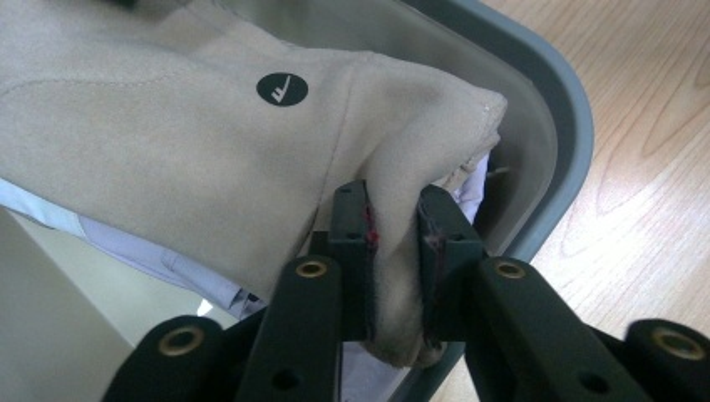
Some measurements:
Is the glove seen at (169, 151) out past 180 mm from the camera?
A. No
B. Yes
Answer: A.
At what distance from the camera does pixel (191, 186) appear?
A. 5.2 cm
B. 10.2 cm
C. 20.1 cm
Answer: B.
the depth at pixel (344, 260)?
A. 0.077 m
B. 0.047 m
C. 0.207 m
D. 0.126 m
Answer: A.
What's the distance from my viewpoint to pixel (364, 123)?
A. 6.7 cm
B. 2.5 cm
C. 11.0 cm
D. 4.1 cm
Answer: C.
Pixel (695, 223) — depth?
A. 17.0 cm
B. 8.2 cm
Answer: A.
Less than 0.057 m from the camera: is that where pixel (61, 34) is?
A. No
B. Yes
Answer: A.
